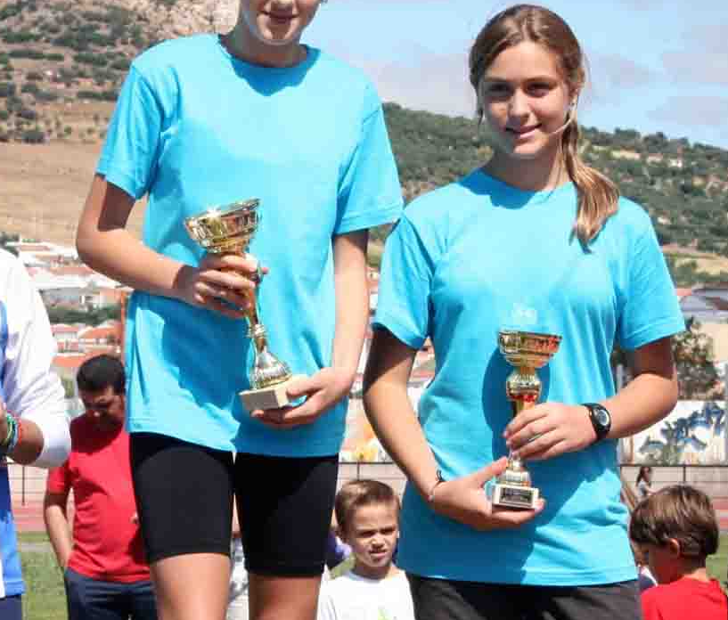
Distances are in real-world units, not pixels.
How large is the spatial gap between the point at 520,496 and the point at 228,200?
0.89m

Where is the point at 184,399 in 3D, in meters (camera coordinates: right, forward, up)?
(-0.38, 4.53, -0.19)

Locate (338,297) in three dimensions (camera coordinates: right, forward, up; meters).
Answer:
(-0.06, 4.77, 0.03)

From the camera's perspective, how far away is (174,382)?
455cm

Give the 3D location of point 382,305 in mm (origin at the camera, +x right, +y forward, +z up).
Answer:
(42, 4681, 11)

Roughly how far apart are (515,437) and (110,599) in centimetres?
557

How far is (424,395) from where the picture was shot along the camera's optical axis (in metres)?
4.80

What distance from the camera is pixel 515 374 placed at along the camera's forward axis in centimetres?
450

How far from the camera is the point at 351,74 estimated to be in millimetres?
4862

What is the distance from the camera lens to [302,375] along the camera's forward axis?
14.7 feet

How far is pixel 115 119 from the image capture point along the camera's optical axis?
4544mm

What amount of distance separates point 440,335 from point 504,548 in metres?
0.51

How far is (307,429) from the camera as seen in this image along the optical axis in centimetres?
458

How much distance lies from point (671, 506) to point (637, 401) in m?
1.82

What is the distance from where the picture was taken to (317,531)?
4.65 m

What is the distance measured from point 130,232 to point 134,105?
283 millimetres

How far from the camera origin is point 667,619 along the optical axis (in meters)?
6.16

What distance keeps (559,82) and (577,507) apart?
937mm
